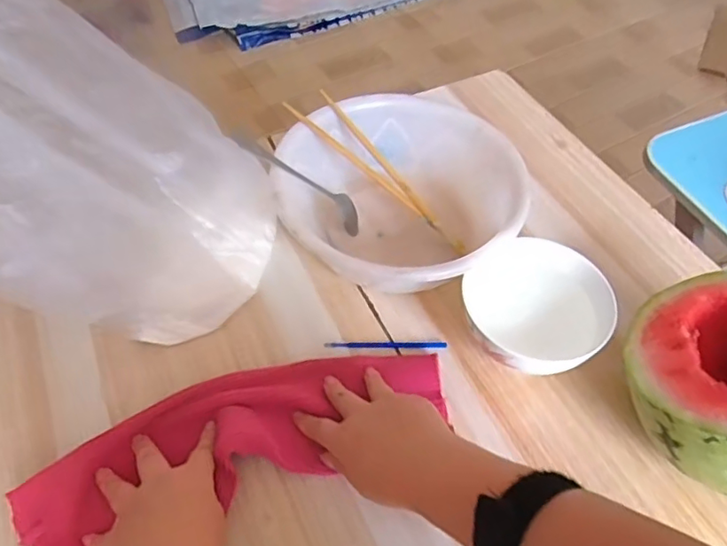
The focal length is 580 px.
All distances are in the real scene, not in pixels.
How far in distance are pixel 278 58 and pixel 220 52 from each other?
0.545 feet

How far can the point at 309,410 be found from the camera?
1.575 feet

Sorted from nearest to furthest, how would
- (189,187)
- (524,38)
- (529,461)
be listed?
(529,461), (189,187), (524,38)

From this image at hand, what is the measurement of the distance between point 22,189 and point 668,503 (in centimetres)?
52.3

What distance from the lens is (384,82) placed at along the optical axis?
171.0cm

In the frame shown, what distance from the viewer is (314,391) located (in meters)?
0.491

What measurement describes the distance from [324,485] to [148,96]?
32.5 centimetres

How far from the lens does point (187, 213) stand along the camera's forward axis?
0.530 m

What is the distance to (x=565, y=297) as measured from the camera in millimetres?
513

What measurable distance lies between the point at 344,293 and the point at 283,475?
18.3 centimetres

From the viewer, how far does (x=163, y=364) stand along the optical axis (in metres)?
0.516

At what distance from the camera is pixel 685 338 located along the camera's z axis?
0.444 metres

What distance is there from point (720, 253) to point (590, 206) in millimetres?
201

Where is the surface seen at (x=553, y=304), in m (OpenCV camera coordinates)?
(0.166, 0.027, 0.509)

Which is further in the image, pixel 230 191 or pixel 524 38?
pixel 524 38

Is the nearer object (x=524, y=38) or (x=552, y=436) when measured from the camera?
(x=552, y=436)

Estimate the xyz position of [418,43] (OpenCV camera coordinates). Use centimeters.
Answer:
(16.4, -67.9, 172.9)

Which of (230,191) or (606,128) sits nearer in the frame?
(230,191)

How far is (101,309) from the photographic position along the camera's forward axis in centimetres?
53.5

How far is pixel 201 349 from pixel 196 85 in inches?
52.57

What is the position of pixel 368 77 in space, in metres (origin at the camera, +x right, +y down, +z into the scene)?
(0.014, -0.575, 1.716)

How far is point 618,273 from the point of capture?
1.985ft

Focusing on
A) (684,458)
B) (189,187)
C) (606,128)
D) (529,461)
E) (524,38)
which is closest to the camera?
(684,458)
